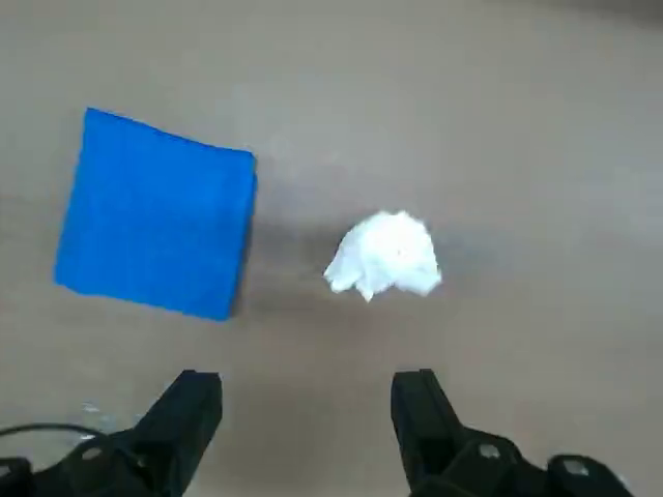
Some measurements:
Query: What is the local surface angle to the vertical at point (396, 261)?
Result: approximately 74 degrees
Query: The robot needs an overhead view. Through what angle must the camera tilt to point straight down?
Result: approximately 9 degrees
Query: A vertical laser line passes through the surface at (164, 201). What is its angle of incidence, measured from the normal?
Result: approximately 5 degrees
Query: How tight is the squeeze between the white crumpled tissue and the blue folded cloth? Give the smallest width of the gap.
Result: approximately 9.1cm
